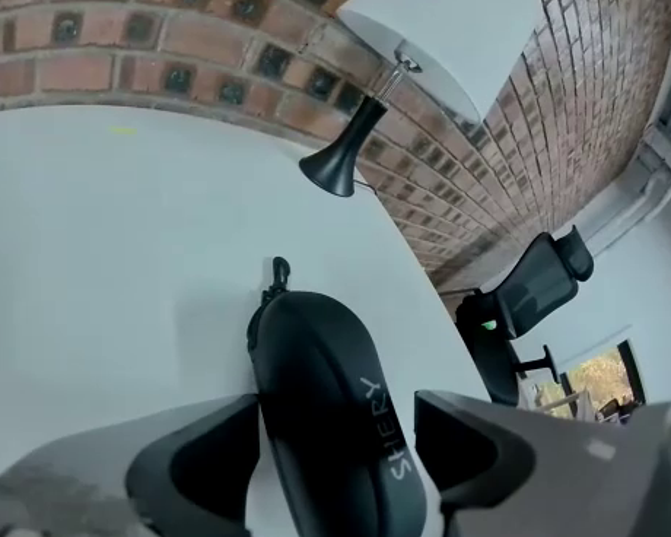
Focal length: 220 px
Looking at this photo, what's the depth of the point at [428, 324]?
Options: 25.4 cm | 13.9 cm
25.4 cm
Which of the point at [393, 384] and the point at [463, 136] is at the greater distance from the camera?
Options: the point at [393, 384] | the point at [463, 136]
the point at [463, 136]
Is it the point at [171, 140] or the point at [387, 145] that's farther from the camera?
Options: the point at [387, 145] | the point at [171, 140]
the point at [387, 145]
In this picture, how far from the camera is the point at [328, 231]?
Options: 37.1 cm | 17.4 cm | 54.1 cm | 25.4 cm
25.4 cm
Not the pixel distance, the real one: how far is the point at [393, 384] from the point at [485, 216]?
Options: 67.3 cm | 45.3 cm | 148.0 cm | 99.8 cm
99.8 cm
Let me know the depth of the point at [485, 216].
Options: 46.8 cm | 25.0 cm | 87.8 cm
87.8 cm
